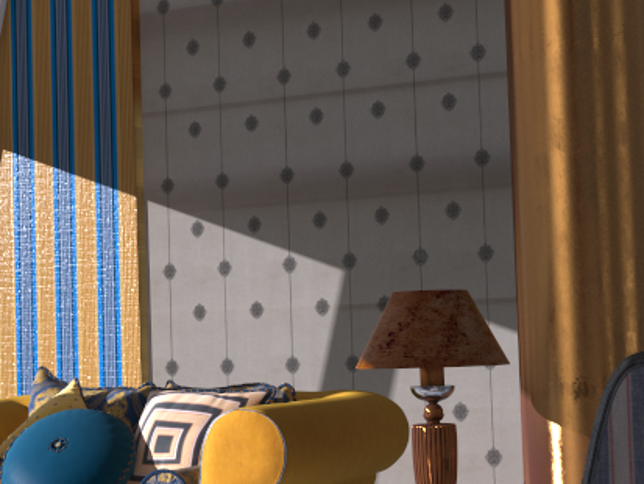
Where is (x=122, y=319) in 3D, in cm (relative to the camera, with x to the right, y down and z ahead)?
(-100, 39, 691)

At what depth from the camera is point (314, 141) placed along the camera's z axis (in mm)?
6553

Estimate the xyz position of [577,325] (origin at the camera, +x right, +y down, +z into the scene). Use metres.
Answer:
(0.76, 0.25, 4.16)

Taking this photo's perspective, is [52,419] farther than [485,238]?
No

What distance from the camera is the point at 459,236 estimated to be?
20.4 feet

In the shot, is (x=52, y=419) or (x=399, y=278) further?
(x=399, y=278)

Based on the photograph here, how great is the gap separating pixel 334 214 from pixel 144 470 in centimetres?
214

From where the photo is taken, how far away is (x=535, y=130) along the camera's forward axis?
4272 mm

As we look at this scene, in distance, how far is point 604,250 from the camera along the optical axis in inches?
164

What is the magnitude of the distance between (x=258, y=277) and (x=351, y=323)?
54 centimetres

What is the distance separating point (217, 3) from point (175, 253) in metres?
1.25

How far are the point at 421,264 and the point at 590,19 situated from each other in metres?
2.26

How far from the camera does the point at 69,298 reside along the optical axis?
277 inches

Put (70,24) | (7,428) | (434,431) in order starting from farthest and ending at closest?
(70,24)
(7,428)
(434,431)

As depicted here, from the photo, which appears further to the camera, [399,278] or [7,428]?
[399,278]

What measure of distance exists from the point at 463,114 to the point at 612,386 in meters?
3.98

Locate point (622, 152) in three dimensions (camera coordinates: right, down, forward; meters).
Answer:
(0.90, -0.27, 4.18)

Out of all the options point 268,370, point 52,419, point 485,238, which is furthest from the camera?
point 268,370

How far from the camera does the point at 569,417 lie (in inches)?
164

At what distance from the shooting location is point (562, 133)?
4.21 meters

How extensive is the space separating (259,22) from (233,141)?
0.59 m

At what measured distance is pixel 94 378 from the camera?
6.95 meters

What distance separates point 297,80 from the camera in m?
6.61
